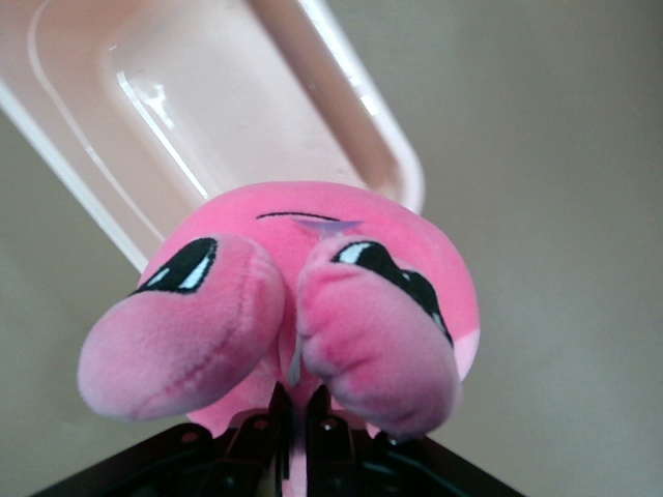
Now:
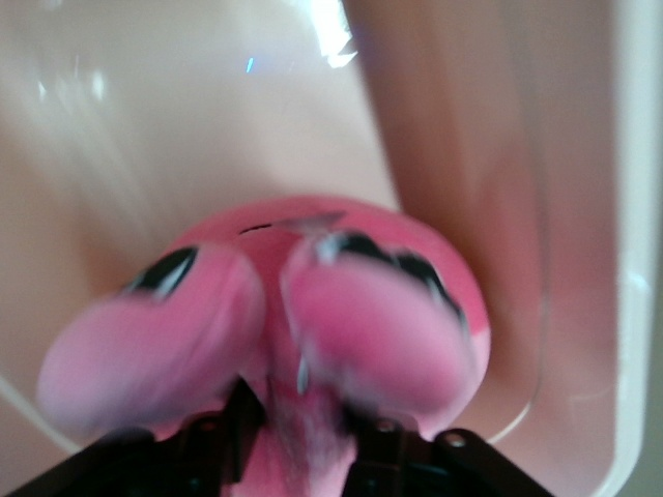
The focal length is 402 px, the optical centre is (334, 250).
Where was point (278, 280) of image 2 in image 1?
moved
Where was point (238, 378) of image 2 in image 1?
on the gripper
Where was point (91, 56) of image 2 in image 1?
[144, 65]
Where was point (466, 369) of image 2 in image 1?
moved
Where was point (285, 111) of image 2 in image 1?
[237, 69]
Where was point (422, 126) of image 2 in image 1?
[307, 55]
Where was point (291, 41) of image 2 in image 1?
[231, 32]
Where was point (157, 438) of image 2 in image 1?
on the gripper
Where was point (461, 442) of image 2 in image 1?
on the gripper
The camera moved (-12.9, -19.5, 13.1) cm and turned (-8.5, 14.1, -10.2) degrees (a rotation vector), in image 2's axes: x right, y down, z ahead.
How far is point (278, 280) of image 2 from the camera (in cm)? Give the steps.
In image 1: it moved, so can't triangulate
Estimated depth ≈ 14.5 cm
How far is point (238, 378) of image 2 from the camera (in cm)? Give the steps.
In image 1: it moves with the camera, so can't triangulate
Estimated depth ≈ 14.4 cm
